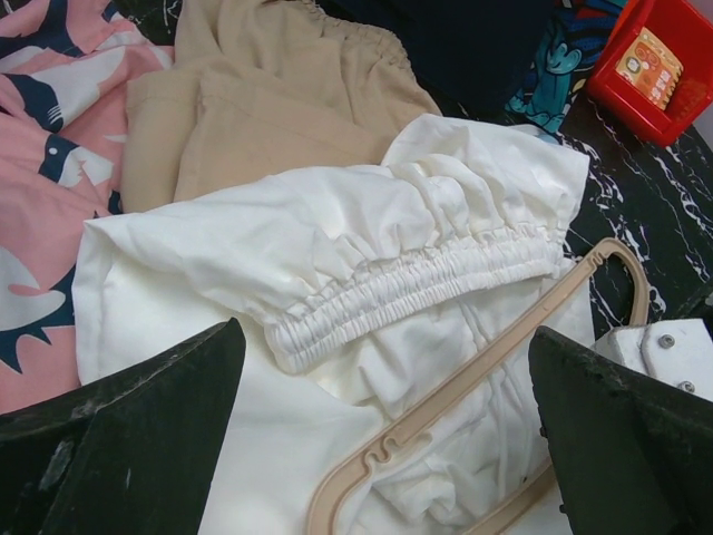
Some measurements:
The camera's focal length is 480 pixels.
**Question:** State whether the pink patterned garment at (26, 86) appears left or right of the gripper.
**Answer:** left

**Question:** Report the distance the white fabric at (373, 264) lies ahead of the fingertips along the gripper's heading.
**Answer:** 104 mm

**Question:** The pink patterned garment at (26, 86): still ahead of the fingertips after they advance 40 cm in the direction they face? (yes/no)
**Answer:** no

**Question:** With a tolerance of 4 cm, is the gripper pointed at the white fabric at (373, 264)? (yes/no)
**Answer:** no

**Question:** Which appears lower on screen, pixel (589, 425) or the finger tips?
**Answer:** pixel (589, 425)

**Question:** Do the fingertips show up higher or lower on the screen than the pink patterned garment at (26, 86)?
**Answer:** lower

